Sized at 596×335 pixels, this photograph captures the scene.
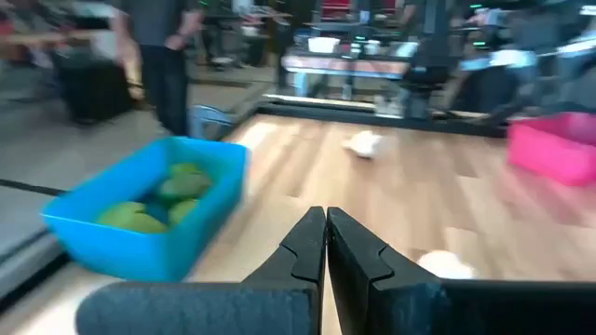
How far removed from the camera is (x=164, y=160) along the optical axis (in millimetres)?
403

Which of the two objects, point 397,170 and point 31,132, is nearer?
point 397,170

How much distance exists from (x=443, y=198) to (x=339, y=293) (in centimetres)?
37.5

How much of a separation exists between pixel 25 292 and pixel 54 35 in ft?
12.438

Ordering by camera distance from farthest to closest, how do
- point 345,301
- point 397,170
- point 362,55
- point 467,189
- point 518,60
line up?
1. point 362,55
2. point 397,170
3. point 467,189
4. point 518,60
5. point 345,301

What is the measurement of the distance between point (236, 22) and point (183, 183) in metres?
5.286

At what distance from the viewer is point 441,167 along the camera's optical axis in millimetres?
489

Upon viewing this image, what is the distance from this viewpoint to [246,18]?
192.47 inches

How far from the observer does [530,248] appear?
322 mm

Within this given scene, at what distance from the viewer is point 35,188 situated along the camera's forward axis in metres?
1.997

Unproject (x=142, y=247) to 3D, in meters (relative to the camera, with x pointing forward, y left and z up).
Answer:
(0.238, 0.125, -0.062)

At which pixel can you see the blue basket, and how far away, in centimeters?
(149, 219), 28.3 centimeters

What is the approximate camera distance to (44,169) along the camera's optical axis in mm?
2250

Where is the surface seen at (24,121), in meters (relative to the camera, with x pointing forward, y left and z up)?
(3.129, 2.887, 0.510)

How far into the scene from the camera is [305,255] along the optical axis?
0.068 m

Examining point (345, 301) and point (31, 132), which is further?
point (31, 132)

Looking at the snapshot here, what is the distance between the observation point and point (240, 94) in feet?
13.328

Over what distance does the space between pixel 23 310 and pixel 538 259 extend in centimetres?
47.6
